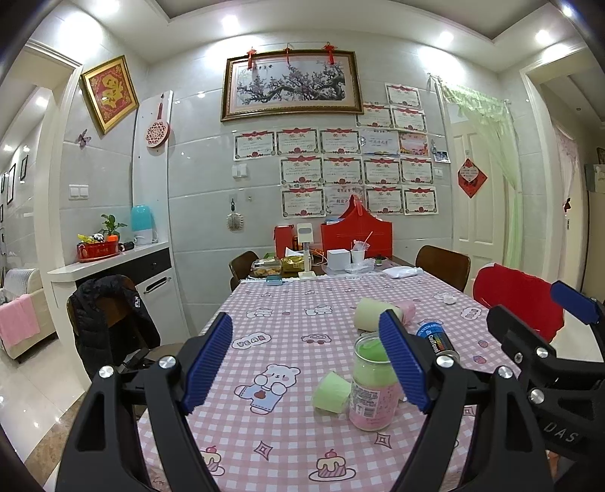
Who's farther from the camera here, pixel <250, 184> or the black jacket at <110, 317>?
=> pixel <250, 184>
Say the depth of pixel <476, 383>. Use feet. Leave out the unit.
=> 0.2
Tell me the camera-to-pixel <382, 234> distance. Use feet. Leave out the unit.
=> 4.2
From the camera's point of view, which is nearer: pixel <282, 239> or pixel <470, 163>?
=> pixel <282, 239>
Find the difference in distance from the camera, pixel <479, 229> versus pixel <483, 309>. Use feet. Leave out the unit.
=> 4.7
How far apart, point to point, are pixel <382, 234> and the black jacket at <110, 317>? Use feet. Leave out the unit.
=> 4.8
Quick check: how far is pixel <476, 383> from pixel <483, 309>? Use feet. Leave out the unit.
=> 2.2
